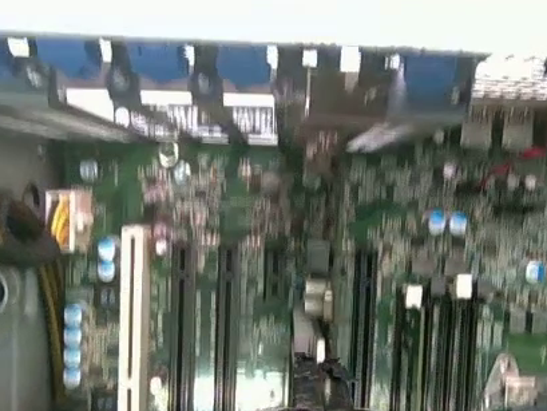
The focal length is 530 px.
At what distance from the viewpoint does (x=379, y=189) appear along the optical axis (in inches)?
9.34

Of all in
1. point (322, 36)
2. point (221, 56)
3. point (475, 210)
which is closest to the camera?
point (322, 36)

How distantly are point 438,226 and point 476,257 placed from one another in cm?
2.5

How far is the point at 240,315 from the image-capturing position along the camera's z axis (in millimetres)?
239

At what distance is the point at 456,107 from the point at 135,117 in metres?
0.095

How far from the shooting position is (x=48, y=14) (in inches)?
3.43

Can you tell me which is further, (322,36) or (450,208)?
(450,208)

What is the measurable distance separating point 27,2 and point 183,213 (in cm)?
15.6

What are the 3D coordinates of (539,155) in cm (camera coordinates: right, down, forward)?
(12.1, -2.2, 23.4)

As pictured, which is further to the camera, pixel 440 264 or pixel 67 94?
pixel 440 264

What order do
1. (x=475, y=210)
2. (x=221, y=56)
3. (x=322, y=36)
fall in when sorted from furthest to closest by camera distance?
(x=475, y=210) → (x=221, y=56) → (x=322, y=36)

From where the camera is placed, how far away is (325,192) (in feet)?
0.780

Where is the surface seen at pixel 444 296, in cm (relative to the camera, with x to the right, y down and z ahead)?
(7.5, 4.0, 22.7)

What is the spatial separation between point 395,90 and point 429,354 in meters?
0.151

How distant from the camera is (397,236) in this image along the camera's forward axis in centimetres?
23.7

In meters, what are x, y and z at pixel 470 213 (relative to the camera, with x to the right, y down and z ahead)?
(0.090, 0.004, 0.236)

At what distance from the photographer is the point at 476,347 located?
23.6 cm

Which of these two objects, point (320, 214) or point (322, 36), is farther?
point (320, 214)

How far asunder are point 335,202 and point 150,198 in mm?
83

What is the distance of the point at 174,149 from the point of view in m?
0.238

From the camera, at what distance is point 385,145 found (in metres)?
0.207

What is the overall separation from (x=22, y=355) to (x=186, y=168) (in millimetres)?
104

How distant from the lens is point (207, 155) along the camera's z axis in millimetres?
238
